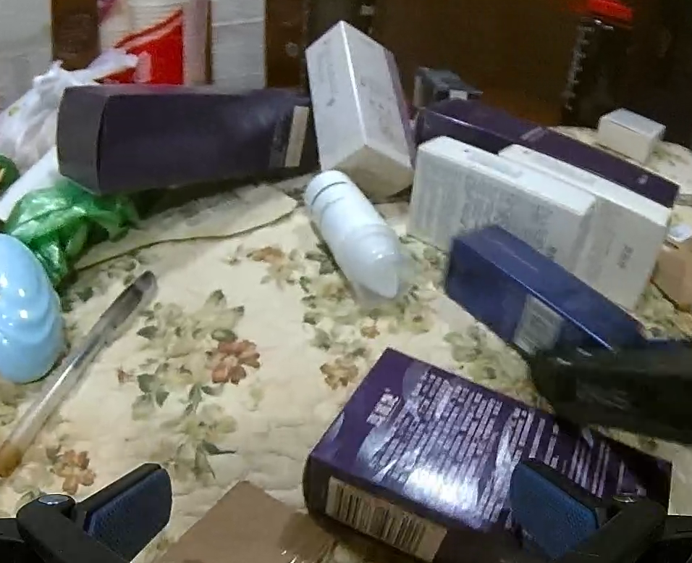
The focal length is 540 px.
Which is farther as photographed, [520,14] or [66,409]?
[520,14]

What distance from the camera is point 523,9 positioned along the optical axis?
86.0cm

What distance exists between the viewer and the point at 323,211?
30.9cm

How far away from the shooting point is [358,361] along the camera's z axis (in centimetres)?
24.6

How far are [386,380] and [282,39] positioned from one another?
1140 millimetres

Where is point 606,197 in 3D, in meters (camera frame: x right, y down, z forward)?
(0.145, -0.050, 0.278)

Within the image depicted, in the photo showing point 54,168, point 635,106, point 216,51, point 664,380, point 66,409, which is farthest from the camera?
point 216,51

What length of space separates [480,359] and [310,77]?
0.242m

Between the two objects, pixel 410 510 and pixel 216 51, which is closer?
pixel 410 510

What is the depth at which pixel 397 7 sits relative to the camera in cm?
130.4

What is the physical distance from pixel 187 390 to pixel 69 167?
0.157 m

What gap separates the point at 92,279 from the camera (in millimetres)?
283

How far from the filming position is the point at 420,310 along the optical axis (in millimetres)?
280

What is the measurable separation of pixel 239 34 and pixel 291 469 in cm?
133.6

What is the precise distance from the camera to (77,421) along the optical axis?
7.96 inches

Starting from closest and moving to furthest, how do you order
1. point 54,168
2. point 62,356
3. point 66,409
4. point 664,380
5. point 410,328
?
1. point 664,380
2. point 66,409
3. point 62,356
4. point 410,328
5. point 54,168

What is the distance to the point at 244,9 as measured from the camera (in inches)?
49.52

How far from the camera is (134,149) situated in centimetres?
27.7

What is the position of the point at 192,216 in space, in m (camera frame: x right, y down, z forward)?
(-0.097, -0.042, 0.332)

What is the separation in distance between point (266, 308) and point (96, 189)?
4.50 inches

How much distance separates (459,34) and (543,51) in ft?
0.980

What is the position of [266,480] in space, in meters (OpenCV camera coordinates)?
(-0.030, 0.073, 0.190)

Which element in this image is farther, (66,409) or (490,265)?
(490,265)
